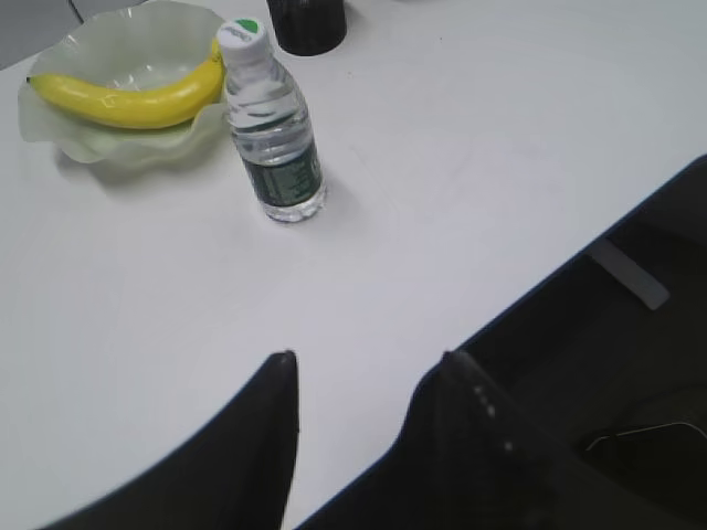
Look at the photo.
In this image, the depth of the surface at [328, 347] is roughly 0.393 metres.
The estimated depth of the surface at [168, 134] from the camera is 0.534 metres.
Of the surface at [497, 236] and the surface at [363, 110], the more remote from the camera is the surface at [363, 110].
